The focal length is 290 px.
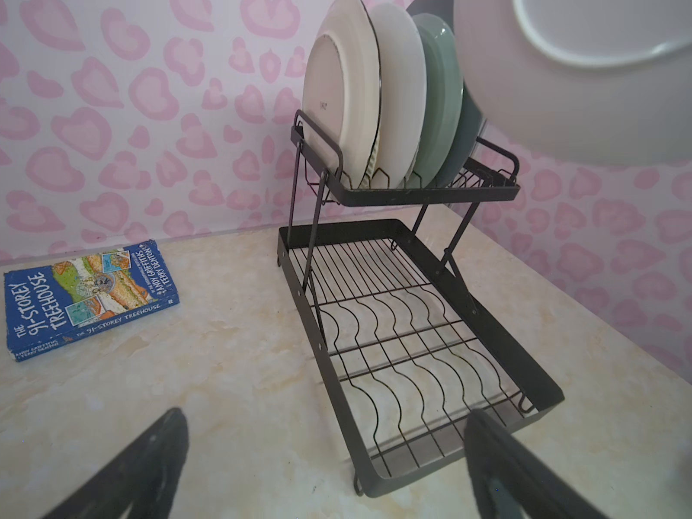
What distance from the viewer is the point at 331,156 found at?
319 mm

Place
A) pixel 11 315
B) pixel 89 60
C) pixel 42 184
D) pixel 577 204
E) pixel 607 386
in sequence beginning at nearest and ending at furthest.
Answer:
pixel 11 315, pixel 89 60, pixel 42 184, pixel 607 386, pixel 577 204

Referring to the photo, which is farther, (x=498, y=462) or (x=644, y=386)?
(x=644, y=386)

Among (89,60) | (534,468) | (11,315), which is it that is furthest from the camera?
(89,60)

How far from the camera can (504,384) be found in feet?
1.552

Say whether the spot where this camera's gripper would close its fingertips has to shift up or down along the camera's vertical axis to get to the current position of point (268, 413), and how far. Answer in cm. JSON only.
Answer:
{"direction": "down", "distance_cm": 13.1}

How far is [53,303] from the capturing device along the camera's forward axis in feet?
1.223

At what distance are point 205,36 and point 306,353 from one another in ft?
1.622

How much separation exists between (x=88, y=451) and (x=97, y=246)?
378mm

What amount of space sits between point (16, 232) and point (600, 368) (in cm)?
102.9

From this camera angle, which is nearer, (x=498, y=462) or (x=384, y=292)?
(x=498, y=462)

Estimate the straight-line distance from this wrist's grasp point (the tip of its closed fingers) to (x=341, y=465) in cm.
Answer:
29.7

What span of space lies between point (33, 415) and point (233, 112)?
1.638 ft

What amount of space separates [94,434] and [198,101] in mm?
478

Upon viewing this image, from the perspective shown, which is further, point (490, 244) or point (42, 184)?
point (490, 244)

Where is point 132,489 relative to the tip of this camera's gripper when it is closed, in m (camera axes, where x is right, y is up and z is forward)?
(-0.042, 0.000, -0.029)

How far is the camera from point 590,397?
0.492 metres

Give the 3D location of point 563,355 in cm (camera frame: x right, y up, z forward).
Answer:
(38.2, -15.9, 54.8)

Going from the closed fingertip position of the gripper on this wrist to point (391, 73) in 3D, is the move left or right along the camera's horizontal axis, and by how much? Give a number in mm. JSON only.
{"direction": "right", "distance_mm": 50}

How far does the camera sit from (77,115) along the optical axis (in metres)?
0.411

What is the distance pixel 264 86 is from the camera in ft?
1.740

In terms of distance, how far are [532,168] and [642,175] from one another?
0.660 feet

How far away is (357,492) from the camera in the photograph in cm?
31.9

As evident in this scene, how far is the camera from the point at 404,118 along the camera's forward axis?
28.4 centimetres

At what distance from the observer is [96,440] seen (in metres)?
0.295

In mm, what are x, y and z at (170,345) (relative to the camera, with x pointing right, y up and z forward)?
(-251, -115, 395)

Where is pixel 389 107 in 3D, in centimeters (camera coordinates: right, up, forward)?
(4.1, 13.5, 28.1)
